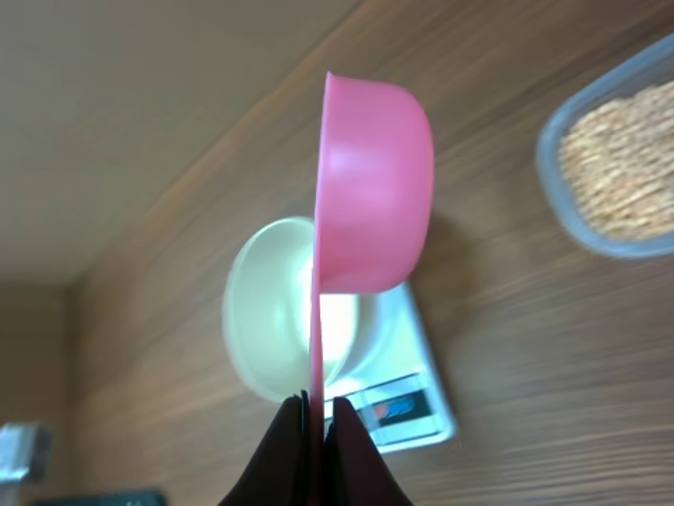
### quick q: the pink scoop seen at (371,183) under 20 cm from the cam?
Yes

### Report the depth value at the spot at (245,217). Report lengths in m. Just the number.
0.64

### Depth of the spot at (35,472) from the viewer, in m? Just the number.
0.33

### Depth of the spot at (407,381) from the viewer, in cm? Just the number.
42

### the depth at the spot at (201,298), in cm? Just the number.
68

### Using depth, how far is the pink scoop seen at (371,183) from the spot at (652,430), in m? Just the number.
0.33

